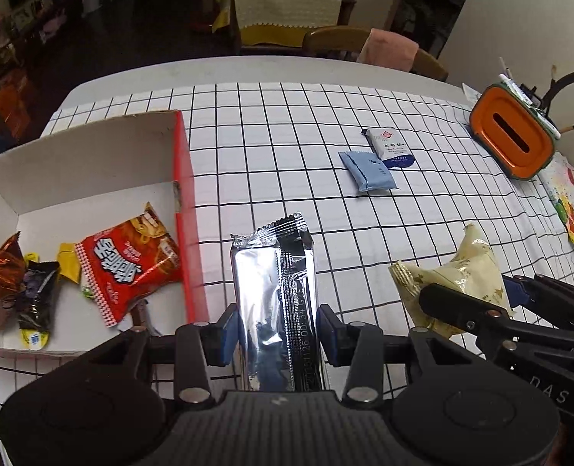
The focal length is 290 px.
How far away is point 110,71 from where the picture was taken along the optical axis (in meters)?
1.603

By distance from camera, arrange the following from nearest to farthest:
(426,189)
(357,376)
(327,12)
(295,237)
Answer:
(357,376) < (295,237) < (426,189) < (327,12)

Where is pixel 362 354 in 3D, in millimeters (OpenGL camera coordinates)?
(23, -36, -79)

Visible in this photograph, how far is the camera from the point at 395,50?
652 mm

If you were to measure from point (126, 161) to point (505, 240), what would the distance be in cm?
55.6

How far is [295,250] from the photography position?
15.4cm

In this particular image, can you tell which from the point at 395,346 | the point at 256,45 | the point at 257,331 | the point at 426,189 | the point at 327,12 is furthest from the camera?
the point at 256,45

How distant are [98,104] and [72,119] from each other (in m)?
0.056

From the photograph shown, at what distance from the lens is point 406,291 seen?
163 millimetres

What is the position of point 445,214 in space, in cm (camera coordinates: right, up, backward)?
(23.0, 2.8, -37.4)

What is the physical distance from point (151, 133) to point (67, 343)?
0.237 metres

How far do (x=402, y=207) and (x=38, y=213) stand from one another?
1.622 feet

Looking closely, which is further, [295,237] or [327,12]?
[327,12]

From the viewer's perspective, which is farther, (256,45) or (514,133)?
(256,45)

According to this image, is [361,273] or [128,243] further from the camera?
[361,273]

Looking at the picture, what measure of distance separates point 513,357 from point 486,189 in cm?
45.5

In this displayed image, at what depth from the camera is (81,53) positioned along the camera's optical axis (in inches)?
69.35

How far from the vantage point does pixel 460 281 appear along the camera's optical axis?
140 mm

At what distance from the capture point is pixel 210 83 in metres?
0.445

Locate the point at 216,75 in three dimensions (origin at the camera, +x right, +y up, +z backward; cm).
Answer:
(-12.6, 29.0, -46.0)

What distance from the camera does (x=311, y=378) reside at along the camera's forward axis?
0.406ft

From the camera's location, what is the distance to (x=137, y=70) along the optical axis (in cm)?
45.4

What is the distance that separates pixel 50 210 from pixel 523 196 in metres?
0.818
